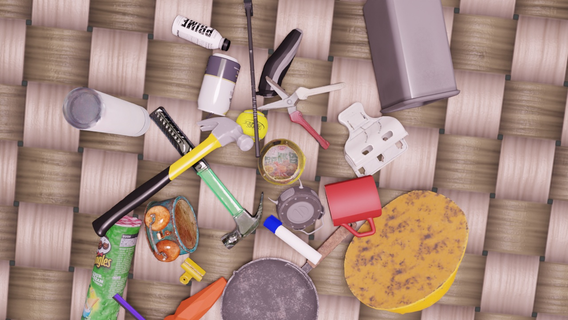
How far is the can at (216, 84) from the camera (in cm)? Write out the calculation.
Opposite edges: (226, 55), (211, 113)
True size parallel to the image plane: about 12.0 cm
Size in the image = sqrt((226 - 211)^2 + (113 - 55)^2) = 60 px
Focal length: about 410 px
Distance from the camera = focal length * true size / size in the image = 410 * 12.0 / 60 = 82.0 cm
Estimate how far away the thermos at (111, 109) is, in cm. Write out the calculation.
Opposite edges: (63, 101), (148, 129)
True size parallel to the image plane: about 16.0 cm
Size in the image = sqrt((148 - 63)^2 + (129 - 101)^2) = 89 px
Distance from the camera = focal length * true size / size in the image = 410 * 16.0 / 89 = 73.7 cm
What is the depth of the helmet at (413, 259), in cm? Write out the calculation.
Opposite edges: (346, 252), (465, 252)
True size parallel to the image plane: about 23.3 cm
Size in the image = 465 - 346 = 119 px
Distance from the camera = focal length * true size / size in the image = 410 * 23.3 / 119 = 80.3 cm
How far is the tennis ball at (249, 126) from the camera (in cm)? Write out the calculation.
Opposite edges: (235, 122), (267, 122)
True size parallel to the image plane: about 6.4 cm
Size in the image = 267 - 235 = 32 px
Distance from the camera = focal length * true size / size in the image = 410 * 6.4 / 32 = 82.0 cm
